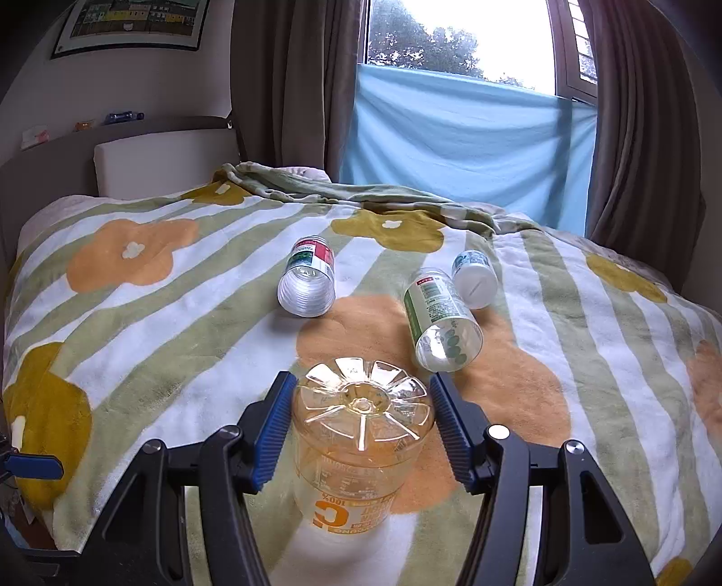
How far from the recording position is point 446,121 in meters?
0.878

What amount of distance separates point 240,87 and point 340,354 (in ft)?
4.197

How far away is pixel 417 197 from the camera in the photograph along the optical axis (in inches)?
25.62

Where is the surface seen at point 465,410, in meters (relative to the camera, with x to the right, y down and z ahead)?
(0.040, 0.040, 0.096)

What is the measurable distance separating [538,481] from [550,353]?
0.817ft

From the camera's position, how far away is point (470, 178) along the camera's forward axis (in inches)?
38.01

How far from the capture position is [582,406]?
0.187m

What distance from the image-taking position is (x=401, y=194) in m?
0.670

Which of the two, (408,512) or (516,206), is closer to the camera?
(408,512)

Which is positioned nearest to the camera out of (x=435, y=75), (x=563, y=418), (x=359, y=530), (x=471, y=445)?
(x=471, y=445)

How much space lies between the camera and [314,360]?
0.248 m

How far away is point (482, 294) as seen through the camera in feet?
1.070

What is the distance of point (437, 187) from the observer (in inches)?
39.94

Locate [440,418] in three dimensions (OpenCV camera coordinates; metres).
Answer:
(0.033, 0.046, 0.105)

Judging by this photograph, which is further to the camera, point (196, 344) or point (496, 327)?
point (496, 327)

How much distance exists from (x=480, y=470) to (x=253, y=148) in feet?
4.145

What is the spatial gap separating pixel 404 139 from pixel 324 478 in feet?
3.786

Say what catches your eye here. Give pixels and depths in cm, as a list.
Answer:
- blanket (181, 316): 28.2 cm
